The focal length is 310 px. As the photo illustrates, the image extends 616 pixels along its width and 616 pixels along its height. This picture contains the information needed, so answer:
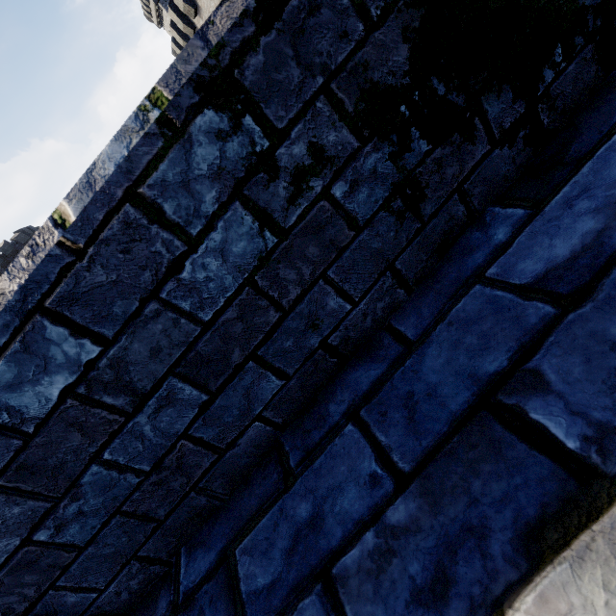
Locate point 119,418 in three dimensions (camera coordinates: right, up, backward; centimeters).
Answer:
(-60, -35, -98)

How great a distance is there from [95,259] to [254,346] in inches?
20.2

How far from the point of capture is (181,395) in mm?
1022

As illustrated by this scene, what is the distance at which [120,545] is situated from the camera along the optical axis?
1.16m

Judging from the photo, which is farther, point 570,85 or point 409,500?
point 570,85

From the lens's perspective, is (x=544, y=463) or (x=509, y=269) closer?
(x=544, y=463)

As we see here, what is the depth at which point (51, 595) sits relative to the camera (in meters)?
1.13

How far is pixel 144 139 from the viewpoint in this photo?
0.74 m

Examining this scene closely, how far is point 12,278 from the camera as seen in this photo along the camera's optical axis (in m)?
0.77

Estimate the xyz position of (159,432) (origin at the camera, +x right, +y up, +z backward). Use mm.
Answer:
(-505, -423, -1045)

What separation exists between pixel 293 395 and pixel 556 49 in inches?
59.6

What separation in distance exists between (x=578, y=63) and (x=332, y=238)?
3.58 ft

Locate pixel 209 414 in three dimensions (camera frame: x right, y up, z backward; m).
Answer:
(-0.35, -0.38, -1.09)

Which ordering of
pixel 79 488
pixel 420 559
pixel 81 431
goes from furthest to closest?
1. pixel 79 488
2. pixel 81 431
3. pixel 420 559

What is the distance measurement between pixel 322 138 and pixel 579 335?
2.75ft

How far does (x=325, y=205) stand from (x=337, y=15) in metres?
0.46

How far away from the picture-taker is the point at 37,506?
988 millimetres

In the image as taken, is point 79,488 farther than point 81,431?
Yes

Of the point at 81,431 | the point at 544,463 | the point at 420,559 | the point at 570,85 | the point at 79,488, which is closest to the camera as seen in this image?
the point at 544,463

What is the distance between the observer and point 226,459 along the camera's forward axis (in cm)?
119

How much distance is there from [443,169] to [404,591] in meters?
1.21

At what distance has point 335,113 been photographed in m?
0.87

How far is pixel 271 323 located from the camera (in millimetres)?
1043
